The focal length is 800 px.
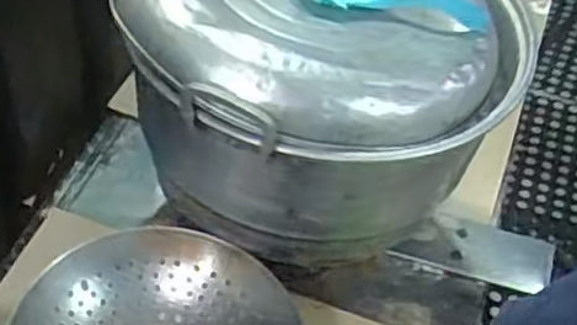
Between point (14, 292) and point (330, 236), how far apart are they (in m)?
0.47

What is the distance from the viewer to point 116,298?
87.1 cm

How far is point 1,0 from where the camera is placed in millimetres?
994

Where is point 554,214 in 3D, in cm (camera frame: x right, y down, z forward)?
(64.7, 12.8, 208.9)

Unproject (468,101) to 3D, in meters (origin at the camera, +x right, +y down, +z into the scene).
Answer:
(0.162, -0.056, 0.761)

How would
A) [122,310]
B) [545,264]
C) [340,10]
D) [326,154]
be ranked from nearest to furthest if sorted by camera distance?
[326,154] → [340,10] → [122,310] → [545,264]

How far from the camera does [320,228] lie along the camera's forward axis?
31.91 inches

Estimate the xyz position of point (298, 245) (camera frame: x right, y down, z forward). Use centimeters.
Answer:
(0.9, 8.6, 83.8)

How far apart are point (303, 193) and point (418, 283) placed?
0.42m

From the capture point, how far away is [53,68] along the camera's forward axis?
3.739ft

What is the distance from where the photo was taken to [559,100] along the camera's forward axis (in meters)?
2.35

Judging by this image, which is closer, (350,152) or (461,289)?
(350,152)

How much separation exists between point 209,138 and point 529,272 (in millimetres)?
512

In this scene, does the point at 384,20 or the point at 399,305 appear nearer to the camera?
the point at 384,20

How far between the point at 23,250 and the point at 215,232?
13.76 inches

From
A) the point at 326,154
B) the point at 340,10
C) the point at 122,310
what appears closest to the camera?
the point at 326,154

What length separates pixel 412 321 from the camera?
42.10 inches

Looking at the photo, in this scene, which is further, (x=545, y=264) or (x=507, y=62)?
(x=545, y=264)

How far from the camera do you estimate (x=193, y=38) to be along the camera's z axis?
2.290 ft

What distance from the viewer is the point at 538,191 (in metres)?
2.11

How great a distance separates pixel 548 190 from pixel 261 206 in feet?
4.90

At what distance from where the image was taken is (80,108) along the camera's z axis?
1221 millimetres

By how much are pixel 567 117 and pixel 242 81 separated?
181.8 centimetres
